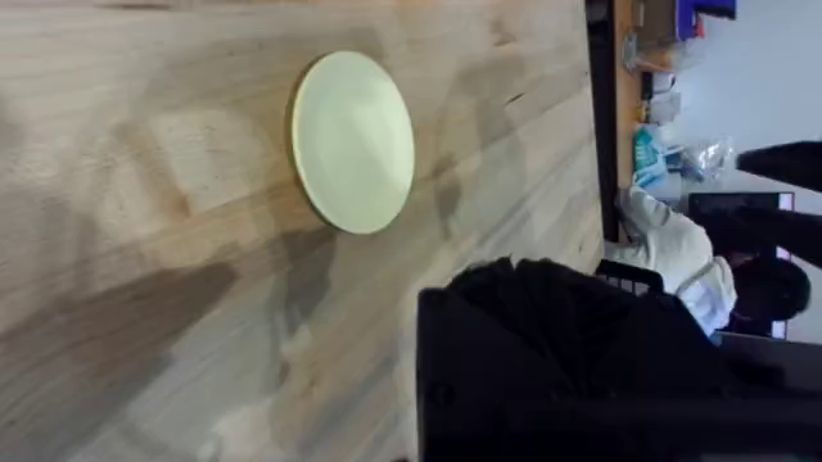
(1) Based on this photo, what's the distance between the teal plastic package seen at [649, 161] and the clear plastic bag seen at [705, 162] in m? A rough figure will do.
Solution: Close to 0.31 m.
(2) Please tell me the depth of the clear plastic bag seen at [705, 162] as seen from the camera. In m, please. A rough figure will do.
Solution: The clear plastic bag seen at [705, 162] sits about 2.02 m away.
